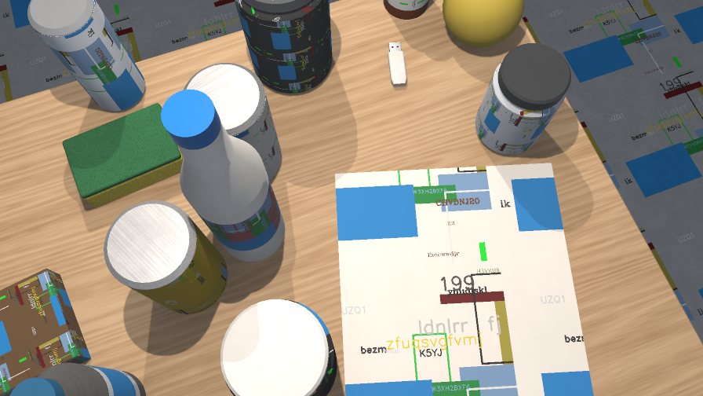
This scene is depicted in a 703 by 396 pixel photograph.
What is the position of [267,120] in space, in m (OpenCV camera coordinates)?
(-0.068, -0.063, 0.477)

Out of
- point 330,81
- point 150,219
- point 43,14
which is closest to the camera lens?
point 150,219

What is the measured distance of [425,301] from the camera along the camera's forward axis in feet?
1.72

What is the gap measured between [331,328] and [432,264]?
10.8 centimetres

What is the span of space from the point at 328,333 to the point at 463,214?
7.98 inches

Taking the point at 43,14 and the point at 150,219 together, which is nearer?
the point at 150,219

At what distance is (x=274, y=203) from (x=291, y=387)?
151 millimetres

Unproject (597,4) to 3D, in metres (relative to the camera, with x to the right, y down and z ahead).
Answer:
(0.701, -0.551, 1.676)

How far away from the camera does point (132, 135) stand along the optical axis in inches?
21.46

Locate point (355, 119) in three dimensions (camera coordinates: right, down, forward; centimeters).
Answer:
(0.4, -7.9, 58.6)

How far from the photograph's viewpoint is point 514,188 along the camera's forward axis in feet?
1.84

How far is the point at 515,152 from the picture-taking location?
1.848 ft

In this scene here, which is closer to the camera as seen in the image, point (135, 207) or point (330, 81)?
point (135, 207)

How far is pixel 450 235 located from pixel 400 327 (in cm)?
9.7

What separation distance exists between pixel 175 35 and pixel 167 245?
1365 millimetres

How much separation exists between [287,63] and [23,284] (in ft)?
0.98

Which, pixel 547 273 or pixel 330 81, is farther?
pixel 330 81

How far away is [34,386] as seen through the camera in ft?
1.22

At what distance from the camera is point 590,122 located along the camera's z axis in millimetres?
1550

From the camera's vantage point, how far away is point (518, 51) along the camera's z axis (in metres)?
0.49

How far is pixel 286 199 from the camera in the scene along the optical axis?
21.95 inches

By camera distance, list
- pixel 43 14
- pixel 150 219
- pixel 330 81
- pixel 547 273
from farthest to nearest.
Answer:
1. pixel 330 81
2. pixel 547 273
3. pixel 43 14
4. pixel 150 219

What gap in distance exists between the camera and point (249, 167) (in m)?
0.40
